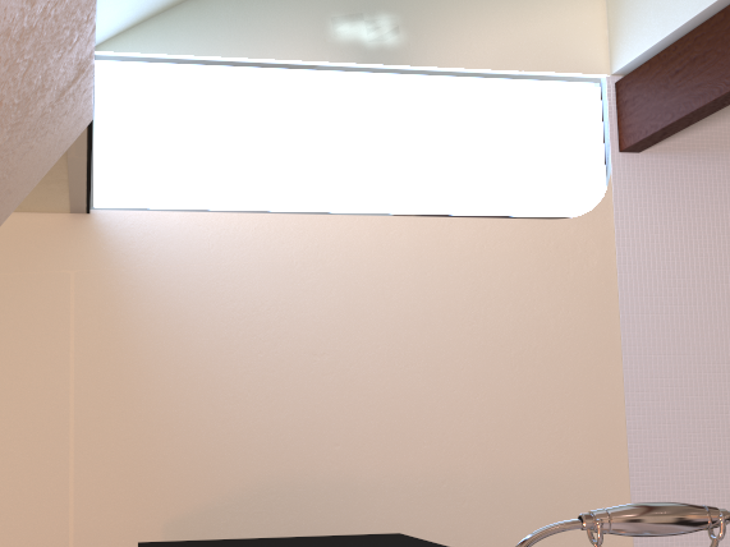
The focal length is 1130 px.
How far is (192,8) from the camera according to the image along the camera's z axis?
169 inches

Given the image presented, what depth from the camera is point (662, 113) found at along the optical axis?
14.0 ft

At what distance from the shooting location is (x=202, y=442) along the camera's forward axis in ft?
13.1

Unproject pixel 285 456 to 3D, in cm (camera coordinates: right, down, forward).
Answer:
(-29, 66, 405)

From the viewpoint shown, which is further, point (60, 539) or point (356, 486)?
point (356, 486)

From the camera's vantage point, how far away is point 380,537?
363 centimetres

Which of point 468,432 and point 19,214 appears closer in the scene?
point 19,214

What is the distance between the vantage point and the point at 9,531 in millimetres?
3783

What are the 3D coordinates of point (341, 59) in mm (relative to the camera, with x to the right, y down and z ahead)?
(-90, -819, 4388)

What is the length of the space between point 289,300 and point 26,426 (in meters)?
1.04

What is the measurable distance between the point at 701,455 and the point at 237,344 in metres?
1.86

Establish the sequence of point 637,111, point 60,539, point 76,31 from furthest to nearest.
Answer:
point 637,111 > point 60,539 > point 76,31

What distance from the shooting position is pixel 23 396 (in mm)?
3862

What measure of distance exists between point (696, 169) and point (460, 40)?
3.56ft

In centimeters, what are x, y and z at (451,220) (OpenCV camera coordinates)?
(33, -20, 436)

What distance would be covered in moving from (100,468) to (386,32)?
1.99 meters

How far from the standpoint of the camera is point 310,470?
4066 millimetres

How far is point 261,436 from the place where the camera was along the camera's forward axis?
4043 mm

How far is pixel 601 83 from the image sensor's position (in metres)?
4.66

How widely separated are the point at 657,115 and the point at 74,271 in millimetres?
2211

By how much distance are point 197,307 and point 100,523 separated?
834mm

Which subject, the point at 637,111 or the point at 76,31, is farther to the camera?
the point at 637,111

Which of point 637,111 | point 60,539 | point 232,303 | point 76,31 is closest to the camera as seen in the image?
point 76,31
